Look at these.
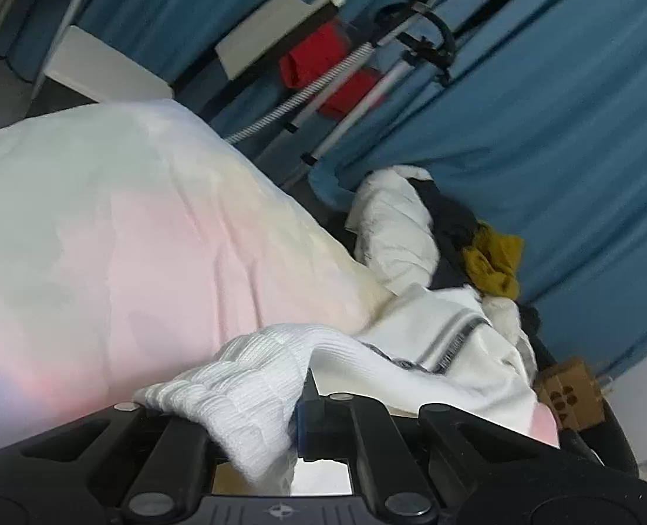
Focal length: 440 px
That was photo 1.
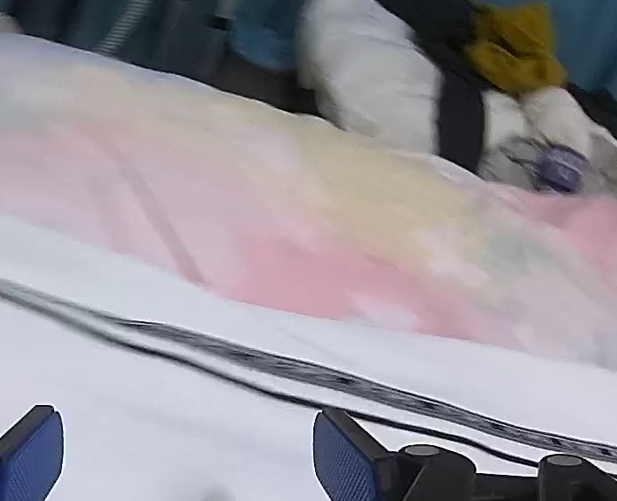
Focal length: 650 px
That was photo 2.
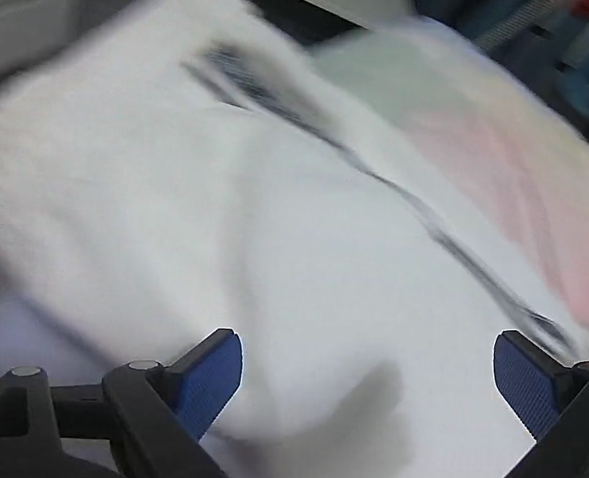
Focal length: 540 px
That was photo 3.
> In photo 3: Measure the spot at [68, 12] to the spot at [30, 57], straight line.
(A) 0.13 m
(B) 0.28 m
A
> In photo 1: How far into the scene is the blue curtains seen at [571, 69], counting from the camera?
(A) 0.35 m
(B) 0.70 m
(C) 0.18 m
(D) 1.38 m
D
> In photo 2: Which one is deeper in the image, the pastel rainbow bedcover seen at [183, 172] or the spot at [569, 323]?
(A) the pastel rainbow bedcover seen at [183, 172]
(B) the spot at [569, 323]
B
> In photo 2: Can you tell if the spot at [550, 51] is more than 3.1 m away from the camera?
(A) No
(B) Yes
A
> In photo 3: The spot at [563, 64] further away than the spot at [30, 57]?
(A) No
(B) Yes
B
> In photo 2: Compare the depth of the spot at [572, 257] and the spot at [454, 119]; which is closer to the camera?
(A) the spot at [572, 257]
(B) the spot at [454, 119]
A
